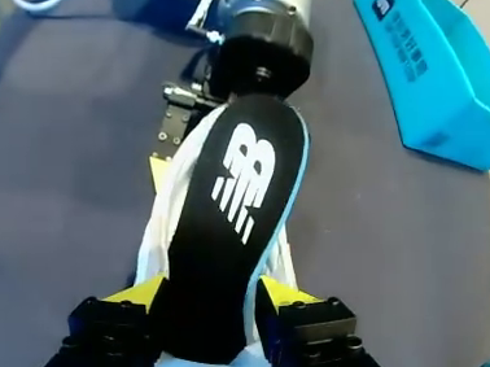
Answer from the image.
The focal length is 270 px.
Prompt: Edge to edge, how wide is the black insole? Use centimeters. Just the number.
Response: 5.6

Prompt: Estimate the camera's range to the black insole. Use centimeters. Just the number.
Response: 15.0

